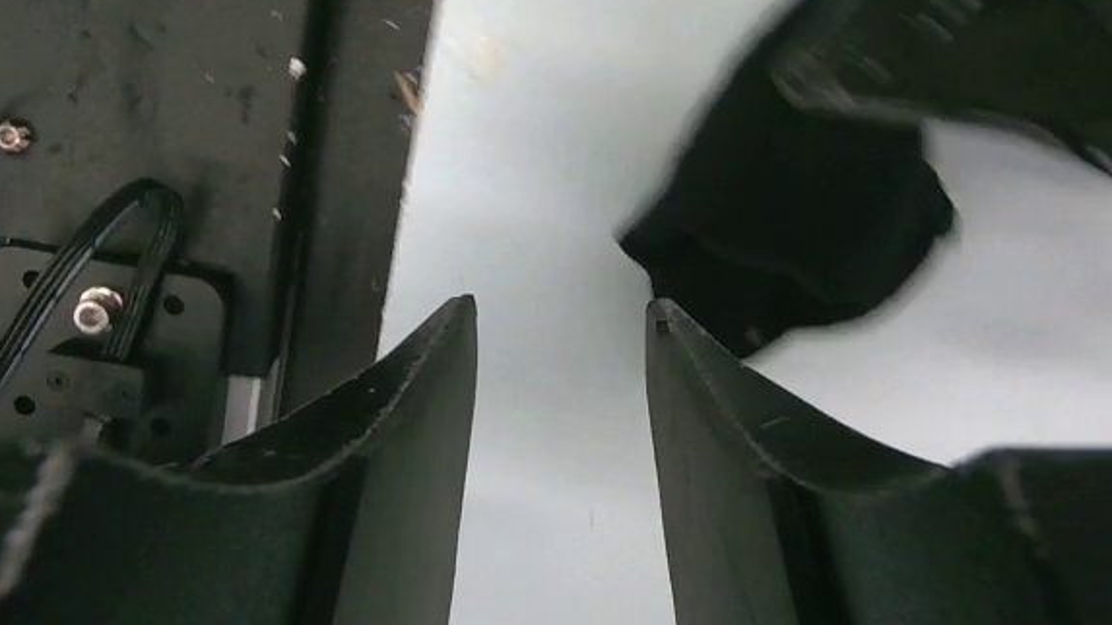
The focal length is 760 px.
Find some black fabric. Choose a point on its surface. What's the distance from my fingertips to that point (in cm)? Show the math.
Where the fingertips would meet: pixel (559, 314), depth ≈ 14.9 cm
Black fabric: pixel (792, 222), depth ≈ 21.2 cm
Forward = object depth - fingertip depth = 21.2 - 14.9 = 6.3 cm
Right of the fingertips ≈ 6.5 cm
Down from the fingertips ≈ -1.9 cm
Distance = sqrt(forward^2 + right^2 + down^2) = sqrt(6.3^2 + 6.5^2 + (-1.9)^2) = 9.2 cm
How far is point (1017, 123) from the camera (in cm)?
15.5
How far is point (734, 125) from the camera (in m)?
0.214
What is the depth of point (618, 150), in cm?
23.5
